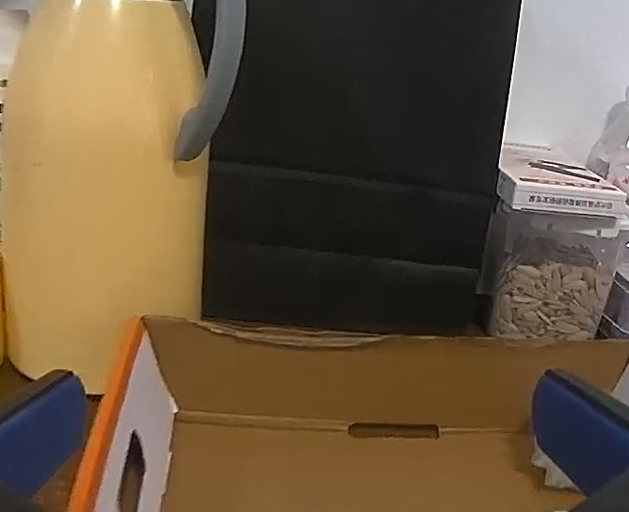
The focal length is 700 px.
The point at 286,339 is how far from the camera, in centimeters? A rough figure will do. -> 42
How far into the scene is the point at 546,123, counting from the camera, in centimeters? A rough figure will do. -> 65
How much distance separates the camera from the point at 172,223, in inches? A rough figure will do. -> 17
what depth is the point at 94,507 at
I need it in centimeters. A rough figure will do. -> 26
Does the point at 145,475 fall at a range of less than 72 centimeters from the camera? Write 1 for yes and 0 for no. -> 1
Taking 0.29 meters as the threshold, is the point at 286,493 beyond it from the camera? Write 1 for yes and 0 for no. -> 1
